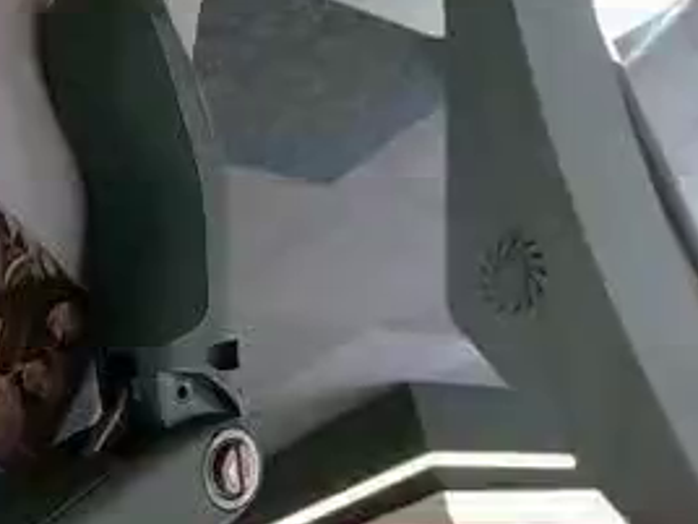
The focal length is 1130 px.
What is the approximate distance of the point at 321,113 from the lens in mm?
1878

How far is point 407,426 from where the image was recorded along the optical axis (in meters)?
3.208

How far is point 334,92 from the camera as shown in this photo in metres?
1.834

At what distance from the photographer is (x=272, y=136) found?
1.904m

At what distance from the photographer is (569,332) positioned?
1.245 meters

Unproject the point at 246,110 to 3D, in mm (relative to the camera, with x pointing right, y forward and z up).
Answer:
(-168, 1805, 241)

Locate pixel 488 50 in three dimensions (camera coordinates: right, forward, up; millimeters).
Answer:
(156, 1356, 245)

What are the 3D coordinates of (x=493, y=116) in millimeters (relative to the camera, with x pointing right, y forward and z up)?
(160, 1344, 167)

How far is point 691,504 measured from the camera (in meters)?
1.130

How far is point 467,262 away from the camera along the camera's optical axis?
1.358m

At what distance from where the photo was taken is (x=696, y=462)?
1145 millimetres

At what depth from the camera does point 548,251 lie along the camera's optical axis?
1.270 m
